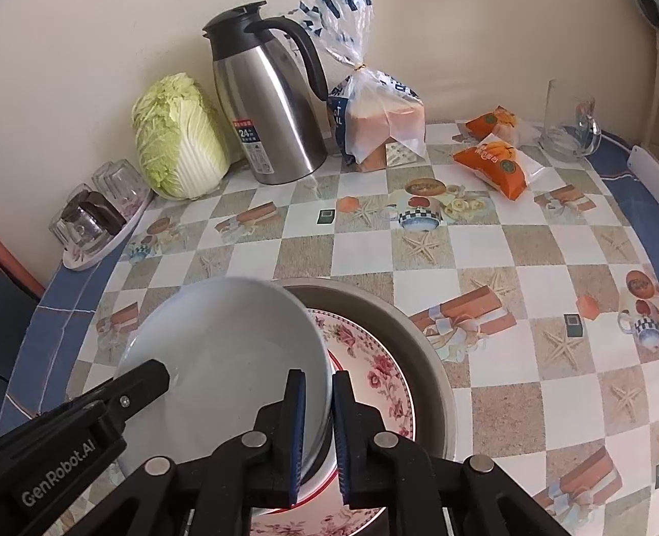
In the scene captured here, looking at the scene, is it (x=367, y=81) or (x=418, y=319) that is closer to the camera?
(x=418, y=319)

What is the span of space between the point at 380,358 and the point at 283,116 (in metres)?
0.341

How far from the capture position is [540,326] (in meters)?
0.241

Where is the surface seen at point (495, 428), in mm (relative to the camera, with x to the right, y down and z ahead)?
(135, 124, 199)

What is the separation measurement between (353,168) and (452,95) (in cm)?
23.7

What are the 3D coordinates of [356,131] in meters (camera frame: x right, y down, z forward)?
(0.036, -0.171, 0.364)

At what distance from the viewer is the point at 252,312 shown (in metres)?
0.148

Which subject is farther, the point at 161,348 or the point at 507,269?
the point at 507,269

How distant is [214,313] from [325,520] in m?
0.155

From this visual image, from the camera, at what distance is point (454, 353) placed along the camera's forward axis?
24.8 cm

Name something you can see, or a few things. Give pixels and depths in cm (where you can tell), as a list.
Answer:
- glass mug (566, 121)
- pink floral plate (372, 371): 21.3 cm
- grey metal basin (418, 345): 19.9 cm
- large pale blue-white bowl (225, 360): 15.1 cm

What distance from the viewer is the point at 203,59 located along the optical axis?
42.4 centimetres

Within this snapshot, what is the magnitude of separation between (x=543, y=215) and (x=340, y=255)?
26.0cm

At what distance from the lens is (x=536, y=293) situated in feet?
0.858

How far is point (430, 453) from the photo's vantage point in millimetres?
161

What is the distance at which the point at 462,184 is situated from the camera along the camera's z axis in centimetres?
37.5

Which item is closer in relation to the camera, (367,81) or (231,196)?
(367,81)

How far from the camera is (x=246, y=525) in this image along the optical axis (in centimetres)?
4.5
